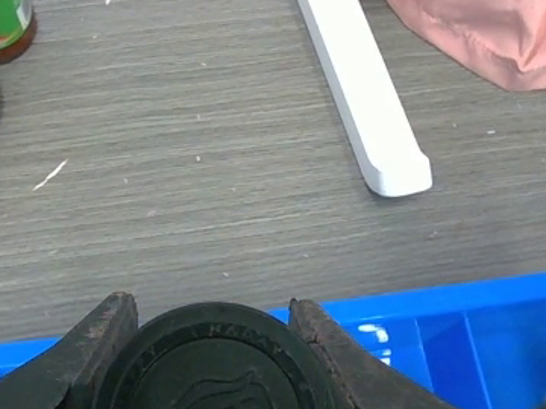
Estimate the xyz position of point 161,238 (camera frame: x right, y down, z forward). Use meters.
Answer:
(-0.061, 0.019, 0.355)

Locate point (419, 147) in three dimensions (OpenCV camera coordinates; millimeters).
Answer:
(84, -32, 391)

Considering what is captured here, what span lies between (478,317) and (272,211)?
127mm

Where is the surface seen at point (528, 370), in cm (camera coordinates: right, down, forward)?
(13.0, 8.5, 34.2)

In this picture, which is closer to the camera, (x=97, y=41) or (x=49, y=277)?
(x=49, y=277)

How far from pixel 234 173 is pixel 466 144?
0.449 feet

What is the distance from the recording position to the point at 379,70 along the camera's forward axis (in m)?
0.38

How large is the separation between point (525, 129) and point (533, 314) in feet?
0.45

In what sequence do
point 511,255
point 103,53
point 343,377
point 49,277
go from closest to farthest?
point 343,377
point 49,277
point 511,255
point 103,53

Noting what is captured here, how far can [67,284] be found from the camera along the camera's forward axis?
13.37 inches

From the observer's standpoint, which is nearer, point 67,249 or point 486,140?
point 67,249

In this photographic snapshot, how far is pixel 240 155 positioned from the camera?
37.8 cm

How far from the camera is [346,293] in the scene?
0.35 metres

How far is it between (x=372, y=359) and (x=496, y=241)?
287 mm

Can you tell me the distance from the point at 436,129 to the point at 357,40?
70 mm

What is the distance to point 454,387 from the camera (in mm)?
303

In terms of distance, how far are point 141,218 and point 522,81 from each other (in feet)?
0.78

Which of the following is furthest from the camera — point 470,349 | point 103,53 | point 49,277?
point 103,53

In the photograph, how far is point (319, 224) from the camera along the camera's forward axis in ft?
1.20

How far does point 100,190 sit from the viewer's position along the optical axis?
1.187ft

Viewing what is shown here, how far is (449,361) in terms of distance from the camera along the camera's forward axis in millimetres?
305

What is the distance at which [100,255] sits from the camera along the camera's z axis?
347mm
